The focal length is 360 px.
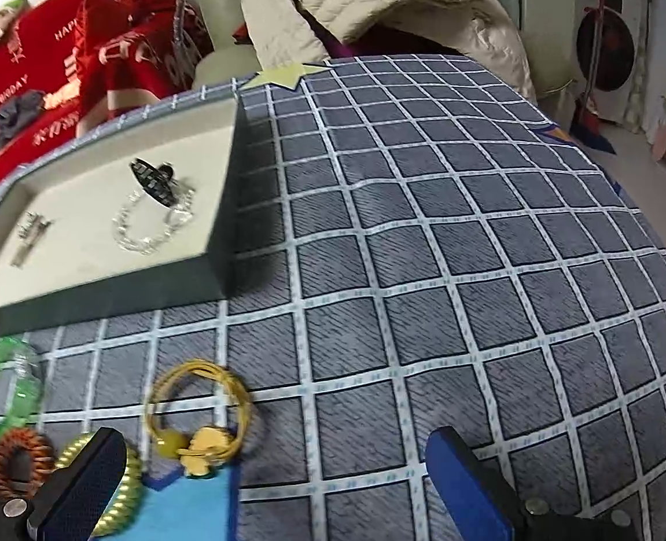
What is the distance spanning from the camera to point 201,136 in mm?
305

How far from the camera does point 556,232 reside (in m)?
0.196

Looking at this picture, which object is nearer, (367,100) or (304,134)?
(304,134)

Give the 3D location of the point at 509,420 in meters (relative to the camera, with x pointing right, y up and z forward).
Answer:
(0.078, -0.060, 0.130)

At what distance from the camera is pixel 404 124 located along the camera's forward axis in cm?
28.5

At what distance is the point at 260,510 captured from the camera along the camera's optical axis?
4.46 inches

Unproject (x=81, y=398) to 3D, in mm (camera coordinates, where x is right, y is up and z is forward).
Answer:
(-134, -66, 147)

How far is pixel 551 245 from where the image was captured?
190mm

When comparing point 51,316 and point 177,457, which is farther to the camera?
point 51,316

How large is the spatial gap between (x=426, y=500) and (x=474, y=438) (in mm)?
32

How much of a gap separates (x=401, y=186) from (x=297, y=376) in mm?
142

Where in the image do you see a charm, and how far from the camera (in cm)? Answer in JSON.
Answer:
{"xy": [200, 415], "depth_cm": 14.0}

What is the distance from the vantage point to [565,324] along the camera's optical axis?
0.156m

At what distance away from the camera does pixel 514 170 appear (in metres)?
0.237

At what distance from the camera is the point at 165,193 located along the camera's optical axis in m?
0.231

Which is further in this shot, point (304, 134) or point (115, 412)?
point (304, 134)

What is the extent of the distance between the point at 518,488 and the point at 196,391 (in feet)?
0.493

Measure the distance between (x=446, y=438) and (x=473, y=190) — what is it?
17.5cm
